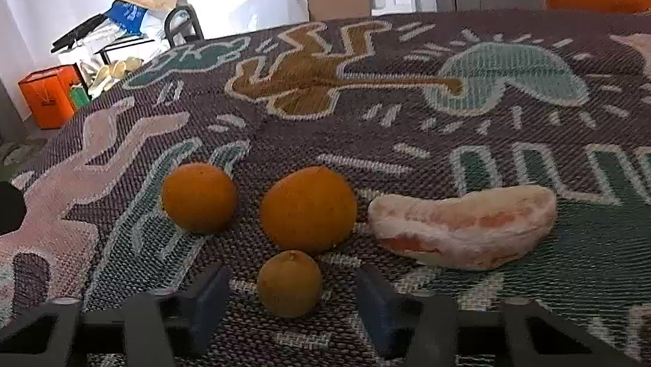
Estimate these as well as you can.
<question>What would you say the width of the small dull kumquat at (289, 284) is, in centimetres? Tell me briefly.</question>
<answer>The small dull kumquat at (289, 284) is roughly 2.6 centimetres across.</answer>
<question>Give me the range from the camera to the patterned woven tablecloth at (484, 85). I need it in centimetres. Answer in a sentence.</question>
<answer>The camera is separated from the patterned woven tablecloth at (484, 85) by 27.3 centimetres.</answer>
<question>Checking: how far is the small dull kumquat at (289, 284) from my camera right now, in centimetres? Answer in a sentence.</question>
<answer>In camera coordinates, the small dull kumquat at (289, 284) has a depth of 16.6 centimetres.</answer>
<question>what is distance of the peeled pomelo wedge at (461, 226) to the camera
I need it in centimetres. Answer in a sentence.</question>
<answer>The peeled pomelo wedge at (461, 226) lies at roughly 16.7 centimetres from the camera.</answer>
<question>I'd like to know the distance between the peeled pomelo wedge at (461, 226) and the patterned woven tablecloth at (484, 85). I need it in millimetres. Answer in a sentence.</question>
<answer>A straight line from the peeled pomelo wedge at (461, 226) to the patterned woven tablecloth at (484, 85) would be 146 millimetres long.</answer>
